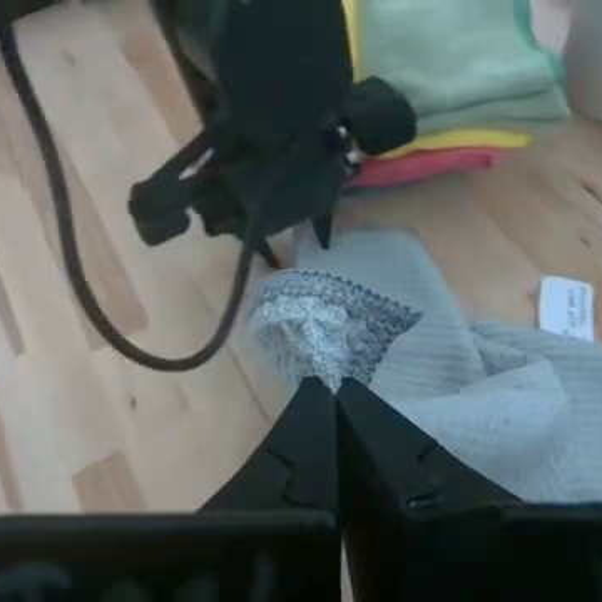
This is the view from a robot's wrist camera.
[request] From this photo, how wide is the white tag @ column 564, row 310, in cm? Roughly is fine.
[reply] Around 4 cm, I'd say.
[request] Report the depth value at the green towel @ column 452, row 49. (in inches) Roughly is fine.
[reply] 14 in from the camera.
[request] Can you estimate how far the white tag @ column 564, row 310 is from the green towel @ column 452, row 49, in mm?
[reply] ~194 mm
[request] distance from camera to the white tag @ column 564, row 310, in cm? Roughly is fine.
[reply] Roughly 38 cm.
